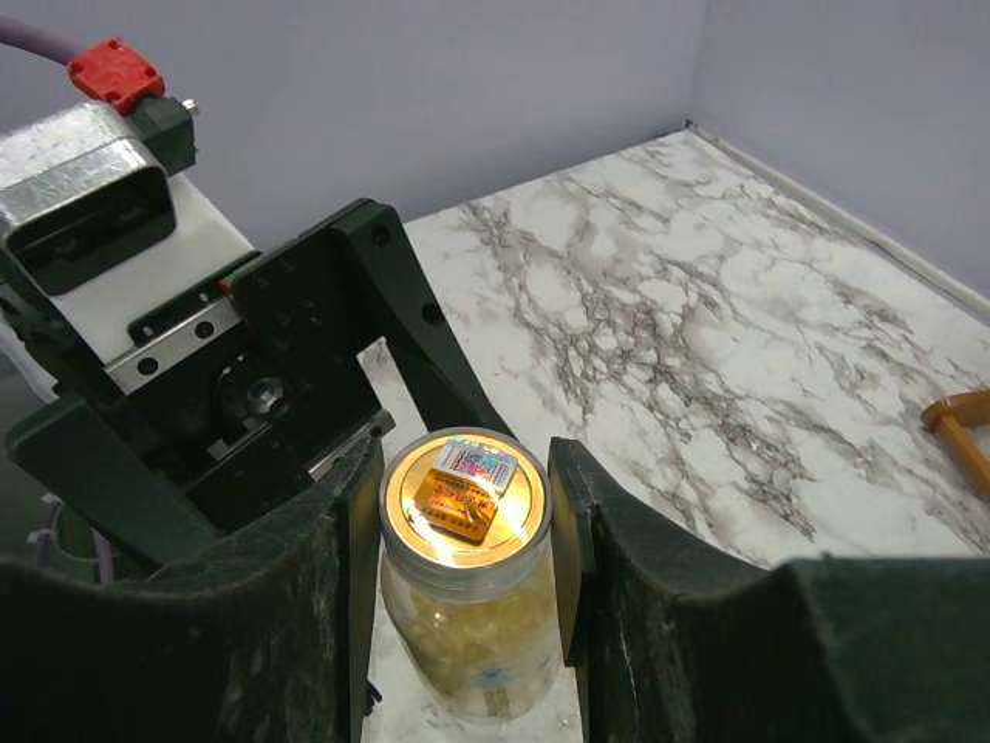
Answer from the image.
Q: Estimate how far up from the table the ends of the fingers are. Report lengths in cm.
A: Around 32.0 cm.
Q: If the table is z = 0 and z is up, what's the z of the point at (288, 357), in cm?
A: Around 29.6 cm.
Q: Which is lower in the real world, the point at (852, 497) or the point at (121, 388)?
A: The point at (852, 497).
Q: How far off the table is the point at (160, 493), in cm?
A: Around 29.7 cm.
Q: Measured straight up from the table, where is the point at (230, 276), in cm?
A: Around 32.5 cm.
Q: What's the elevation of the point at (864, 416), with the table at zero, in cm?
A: Around 0.0 cm.
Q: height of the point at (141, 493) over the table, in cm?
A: Around 30.0 cm.
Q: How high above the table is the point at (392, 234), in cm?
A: Around 31.8 cm.
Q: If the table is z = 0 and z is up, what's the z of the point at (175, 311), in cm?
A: Around 32.3 cm.
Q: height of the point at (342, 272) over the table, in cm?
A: Around 30.8 cm.
